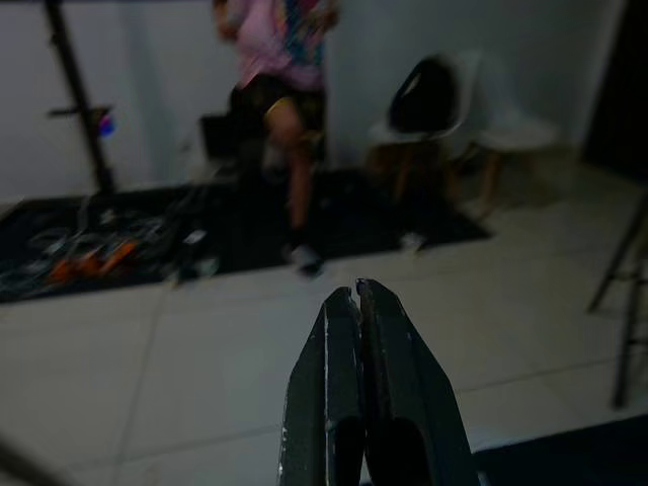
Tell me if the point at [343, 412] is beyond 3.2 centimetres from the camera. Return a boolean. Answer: true
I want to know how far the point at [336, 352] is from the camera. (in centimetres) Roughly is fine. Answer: 8 centimetres
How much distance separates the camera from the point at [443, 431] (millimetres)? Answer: 68 millimetres
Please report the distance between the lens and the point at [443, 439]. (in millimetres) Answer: 67 millimetres
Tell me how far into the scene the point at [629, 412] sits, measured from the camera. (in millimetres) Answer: 956 millimetres
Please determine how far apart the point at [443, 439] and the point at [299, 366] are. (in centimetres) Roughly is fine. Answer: 3 centimetres
